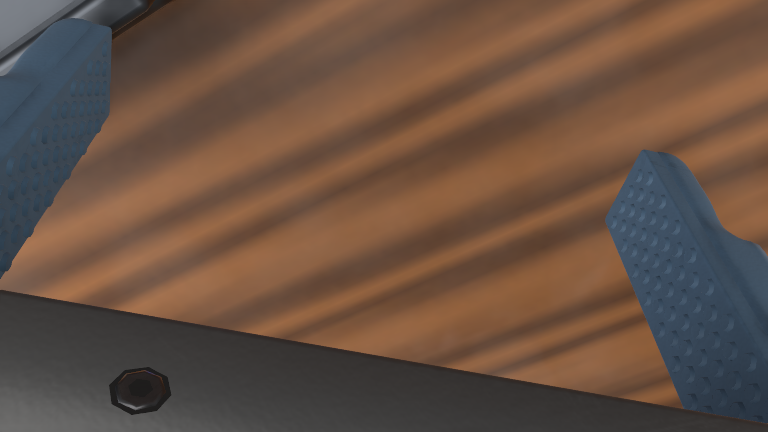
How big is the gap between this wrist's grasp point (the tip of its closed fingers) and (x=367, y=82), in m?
0.045

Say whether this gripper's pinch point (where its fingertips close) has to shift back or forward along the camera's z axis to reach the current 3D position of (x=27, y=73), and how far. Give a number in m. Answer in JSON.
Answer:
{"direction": "back", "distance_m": 0.035}

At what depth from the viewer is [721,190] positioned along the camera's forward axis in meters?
0.214

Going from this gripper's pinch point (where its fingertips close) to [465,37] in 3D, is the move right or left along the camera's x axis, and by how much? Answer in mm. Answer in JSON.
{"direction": "right", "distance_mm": 22}

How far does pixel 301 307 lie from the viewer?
242mm

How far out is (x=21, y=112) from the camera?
10.8 cm

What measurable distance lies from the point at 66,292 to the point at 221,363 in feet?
0.649

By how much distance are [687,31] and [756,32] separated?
0.018 meters

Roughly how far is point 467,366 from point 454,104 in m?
0.106

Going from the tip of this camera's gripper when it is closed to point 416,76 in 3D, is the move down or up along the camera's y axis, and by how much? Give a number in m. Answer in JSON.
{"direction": "up", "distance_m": 0.019}

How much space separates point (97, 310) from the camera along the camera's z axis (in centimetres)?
6.4

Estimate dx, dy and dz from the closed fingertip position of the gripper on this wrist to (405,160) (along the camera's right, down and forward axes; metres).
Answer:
(0.007, 0.002, 0.056)

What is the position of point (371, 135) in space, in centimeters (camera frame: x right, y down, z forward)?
(-0.4, -2.3, 20.3)

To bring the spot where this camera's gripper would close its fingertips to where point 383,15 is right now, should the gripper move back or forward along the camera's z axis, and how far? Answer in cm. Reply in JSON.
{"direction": "forward", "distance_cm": 3.0}

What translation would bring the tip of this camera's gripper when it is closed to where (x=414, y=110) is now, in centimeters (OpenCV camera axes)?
(0.9, -1.1, 4.6)

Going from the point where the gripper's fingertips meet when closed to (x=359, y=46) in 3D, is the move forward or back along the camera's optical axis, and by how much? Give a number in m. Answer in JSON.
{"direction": "forward", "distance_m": 0.035}

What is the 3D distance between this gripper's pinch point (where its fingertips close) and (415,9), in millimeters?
46

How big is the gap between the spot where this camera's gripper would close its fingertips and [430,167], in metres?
0.059

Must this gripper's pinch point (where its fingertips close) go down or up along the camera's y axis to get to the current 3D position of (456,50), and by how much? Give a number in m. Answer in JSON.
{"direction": "up", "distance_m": 0.025}

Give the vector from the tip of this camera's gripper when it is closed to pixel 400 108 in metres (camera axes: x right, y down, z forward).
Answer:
(0.005, -0.012, 0.046)
